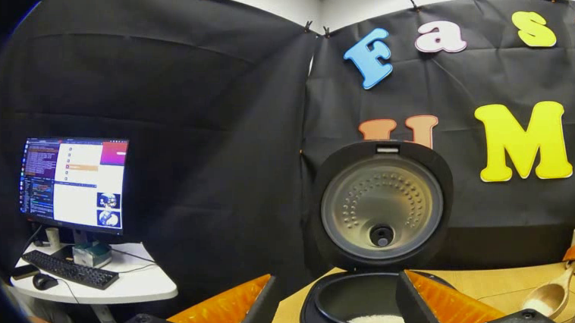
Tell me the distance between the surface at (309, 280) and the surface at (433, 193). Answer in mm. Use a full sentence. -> The distance separating the surface at (309, 280) and the surface at (433, 193) is roughly 881mm.
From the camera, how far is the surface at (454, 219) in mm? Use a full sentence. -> Judging by eye, the surface at (454, 219) is 618mm from the camera.
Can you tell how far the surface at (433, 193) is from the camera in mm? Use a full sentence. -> Relative to the camera, the surface at (433, 193) sits at a depth of 307mm.
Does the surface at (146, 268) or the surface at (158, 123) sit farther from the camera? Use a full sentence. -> In terms of distance to the camera, between the surface at (146, 268) and the surface at (158, 123) the larger belongs to the surface at (158, 123).
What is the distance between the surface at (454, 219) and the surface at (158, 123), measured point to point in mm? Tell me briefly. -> The surface at (454, 219) and the surface at (158, 123) are 1069mm apart.
